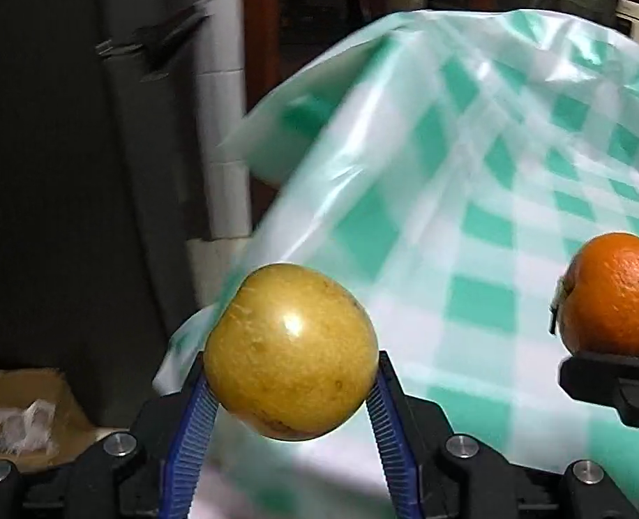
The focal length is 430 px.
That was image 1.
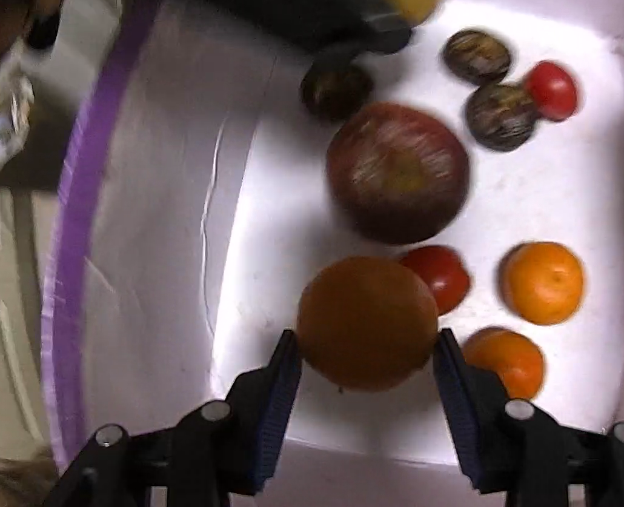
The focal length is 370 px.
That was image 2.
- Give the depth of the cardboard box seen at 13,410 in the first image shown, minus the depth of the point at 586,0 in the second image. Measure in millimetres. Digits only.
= 517
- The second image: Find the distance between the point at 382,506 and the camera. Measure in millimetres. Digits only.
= 150
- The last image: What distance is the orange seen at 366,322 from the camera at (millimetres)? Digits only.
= 102
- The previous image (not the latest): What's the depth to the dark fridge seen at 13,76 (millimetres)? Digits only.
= 381
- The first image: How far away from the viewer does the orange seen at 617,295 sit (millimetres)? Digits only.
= 103
